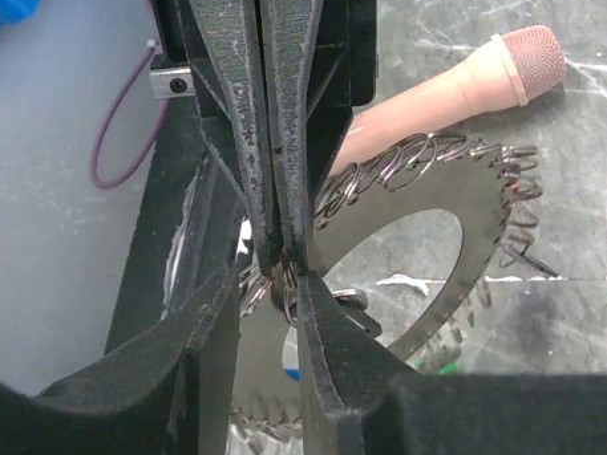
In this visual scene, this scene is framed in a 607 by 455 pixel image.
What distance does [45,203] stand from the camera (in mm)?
568

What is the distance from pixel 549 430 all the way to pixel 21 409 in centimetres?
3.3

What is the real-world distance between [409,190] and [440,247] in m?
0.195

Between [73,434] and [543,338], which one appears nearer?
[73,434]

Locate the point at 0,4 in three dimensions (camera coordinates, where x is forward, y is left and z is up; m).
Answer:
(0.713, 0.388, 0.285)

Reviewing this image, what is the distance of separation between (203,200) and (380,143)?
160mm

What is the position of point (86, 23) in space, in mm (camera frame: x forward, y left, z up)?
(672, 259, 244)

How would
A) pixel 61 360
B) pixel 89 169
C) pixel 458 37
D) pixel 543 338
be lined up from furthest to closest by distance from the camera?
pixel 89 169
pixel 61 360
pixel 458 37
pixel 543 338

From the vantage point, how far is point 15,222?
57.8cm

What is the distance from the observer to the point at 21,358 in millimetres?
497

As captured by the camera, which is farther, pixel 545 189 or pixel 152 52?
pixel 152 52

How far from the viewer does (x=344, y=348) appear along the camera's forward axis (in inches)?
3.60

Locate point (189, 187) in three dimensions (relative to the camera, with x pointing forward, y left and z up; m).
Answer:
(0.490, 0.098, 0.034)

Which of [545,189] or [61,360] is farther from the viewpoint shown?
[61,360]

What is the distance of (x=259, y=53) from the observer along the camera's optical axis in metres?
0.144

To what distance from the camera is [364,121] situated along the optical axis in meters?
0.403

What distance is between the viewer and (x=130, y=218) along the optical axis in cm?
50.7

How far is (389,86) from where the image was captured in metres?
0.449

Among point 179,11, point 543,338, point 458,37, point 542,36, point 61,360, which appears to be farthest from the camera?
point 61,360

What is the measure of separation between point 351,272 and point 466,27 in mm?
210

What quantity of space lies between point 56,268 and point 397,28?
0.368 metres

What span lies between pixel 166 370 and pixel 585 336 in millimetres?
301

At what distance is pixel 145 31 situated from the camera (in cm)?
61.2
